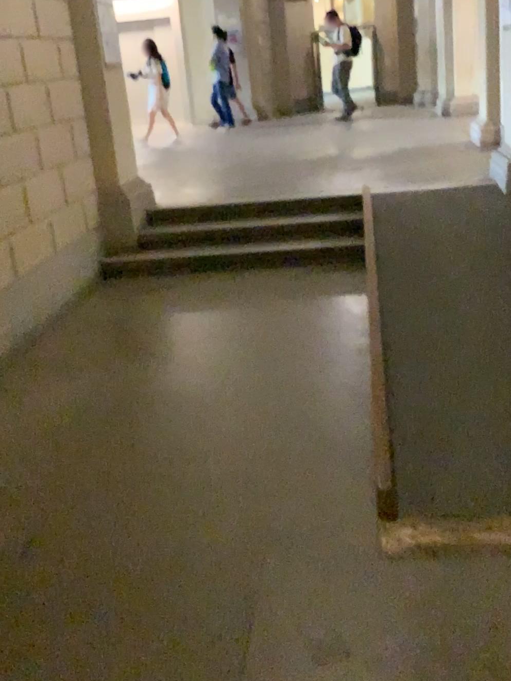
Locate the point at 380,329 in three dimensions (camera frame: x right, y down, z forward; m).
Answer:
(0.61, -0.05, 4.00)

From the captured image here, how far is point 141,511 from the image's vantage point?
2985mm

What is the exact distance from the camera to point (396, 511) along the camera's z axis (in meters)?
2.75

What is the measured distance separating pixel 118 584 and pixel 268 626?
0.53 metres

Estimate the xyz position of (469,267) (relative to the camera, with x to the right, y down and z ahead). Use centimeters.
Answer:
(124, -42, 470)

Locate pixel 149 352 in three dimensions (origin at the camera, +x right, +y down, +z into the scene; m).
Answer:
(-0.59, 0.07, 4.59)

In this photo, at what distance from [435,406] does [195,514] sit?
3.52ft

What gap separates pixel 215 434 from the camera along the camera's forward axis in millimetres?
3522

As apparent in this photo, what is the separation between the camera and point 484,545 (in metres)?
2.54

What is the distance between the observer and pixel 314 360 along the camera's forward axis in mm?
4225

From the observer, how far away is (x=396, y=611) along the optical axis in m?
2.32

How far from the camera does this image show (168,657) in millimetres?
2249

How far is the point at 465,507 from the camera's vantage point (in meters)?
2.72

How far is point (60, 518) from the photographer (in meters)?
3.00
